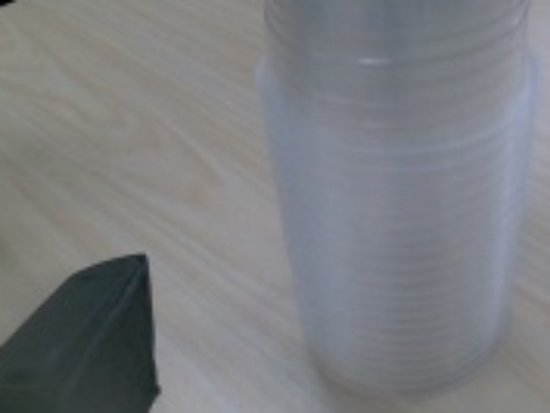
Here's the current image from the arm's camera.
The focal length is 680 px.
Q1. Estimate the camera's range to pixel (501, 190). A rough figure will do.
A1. 17 centimetres

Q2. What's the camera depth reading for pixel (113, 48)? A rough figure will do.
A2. 43 centimetres

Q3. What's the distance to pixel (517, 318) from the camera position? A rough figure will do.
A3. 23 centimetres

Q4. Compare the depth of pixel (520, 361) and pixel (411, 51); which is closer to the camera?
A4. pixel (411, 51)

